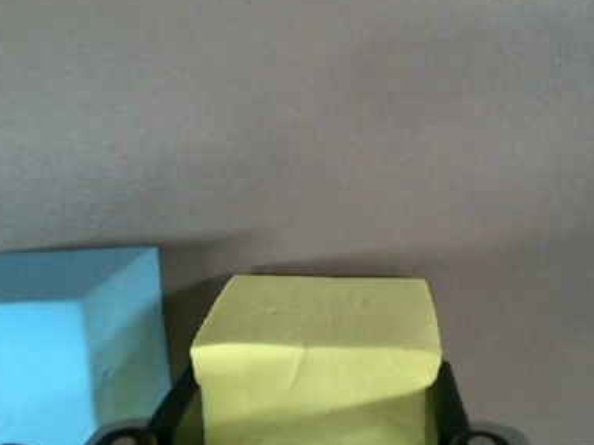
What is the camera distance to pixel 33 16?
197mm

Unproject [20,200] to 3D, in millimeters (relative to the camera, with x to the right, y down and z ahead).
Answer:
(-92, -8, 209)

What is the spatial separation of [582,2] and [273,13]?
0.322 feet

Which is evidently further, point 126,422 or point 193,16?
point 193,16

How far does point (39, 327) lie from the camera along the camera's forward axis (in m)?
0.153

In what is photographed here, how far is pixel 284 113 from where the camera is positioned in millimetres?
195

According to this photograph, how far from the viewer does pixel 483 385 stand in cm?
20.6

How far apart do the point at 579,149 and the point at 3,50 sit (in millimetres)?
190

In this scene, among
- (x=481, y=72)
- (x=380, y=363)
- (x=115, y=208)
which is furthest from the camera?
(x=115, y=208)

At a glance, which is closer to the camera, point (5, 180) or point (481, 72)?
point (481, 72)

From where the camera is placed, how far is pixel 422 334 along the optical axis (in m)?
0.152

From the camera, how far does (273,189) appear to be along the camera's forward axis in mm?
200

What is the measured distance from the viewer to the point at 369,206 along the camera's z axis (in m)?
0.198

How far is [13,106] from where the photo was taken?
204mm

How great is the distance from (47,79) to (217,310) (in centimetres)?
9.9

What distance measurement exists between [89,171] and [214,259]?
0.051m

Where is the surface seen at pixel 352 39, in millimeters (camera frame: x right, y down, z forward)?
(18, -58, 188)
